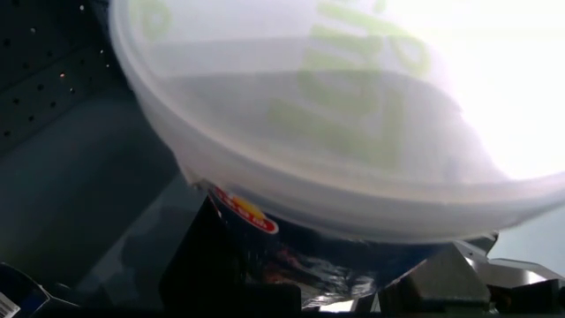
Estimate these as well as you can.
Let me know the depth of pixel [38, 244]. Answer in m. 0.244
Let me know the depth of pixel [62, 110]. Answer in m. 0.323
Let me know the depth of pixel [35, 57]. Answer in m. 0.283
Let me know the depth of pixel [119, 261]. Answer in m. 0.245
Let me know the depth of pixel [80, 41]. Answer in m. 0.312
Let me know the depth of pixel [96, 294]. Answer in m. 0.229
